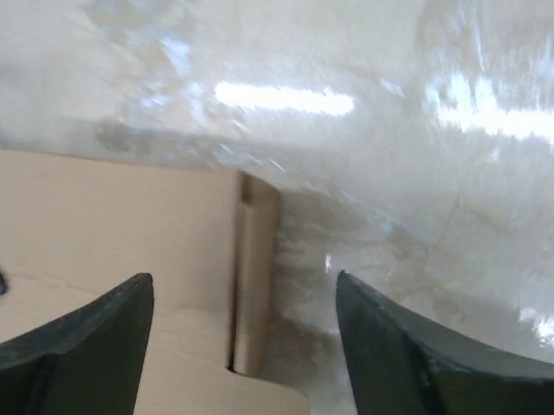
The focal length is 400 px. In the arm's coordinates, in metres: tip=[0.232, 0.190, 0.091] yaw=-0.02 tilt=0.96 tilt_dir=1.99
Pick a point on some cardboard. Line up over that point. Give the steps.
Cardboard: at (65, 225)
Spot straight below the gripper: (317, 260)
Gap right in the image ~ -0.111 m
Gap up in the image ~ 0.020 m
Image right, in the arm's axes = (cos(yaw), sin(yaw)) = (cos(-0.02), sin(-0.02)) = (1.000, -0.020)
Image up, in the arm's axes = (-sin(yaw), cos(yaw)) = (0.020, 1.000)
Move = gap right * image right + gap up * image up = -0.111 * (1.000, -0.020) + 0.020 * (0.020, 1.000) = (-0.111, 0.022) m
New position = tip + move = (0.232, 0.190) + (-0.111, 0.022) = (0.121, 0.212) m
Length of the move = sqrt((-0.111)**2 + 0.022**2) = 0.113 m
Already lined up (within 0.02 m)? 0.113 >= 0.02, so no
